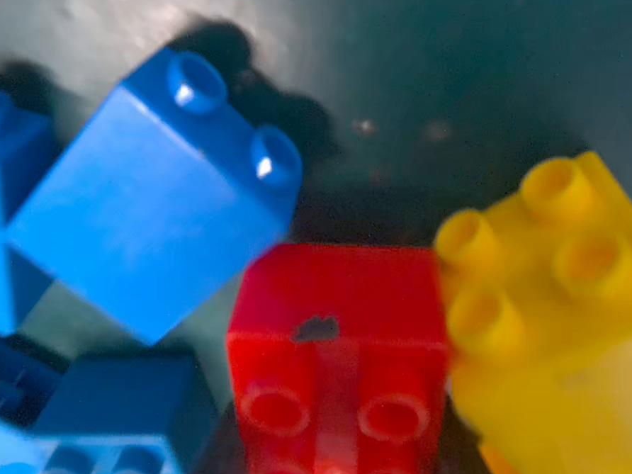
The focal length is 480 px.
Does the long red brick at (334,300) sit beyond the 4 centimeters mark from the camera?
yes
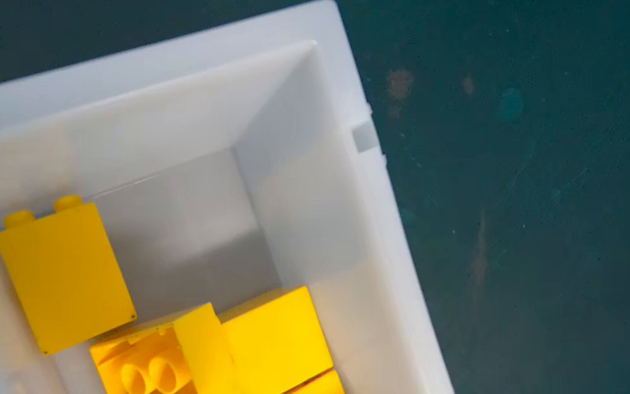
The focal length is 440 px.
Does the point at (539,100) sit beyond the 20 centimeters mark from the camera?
yes
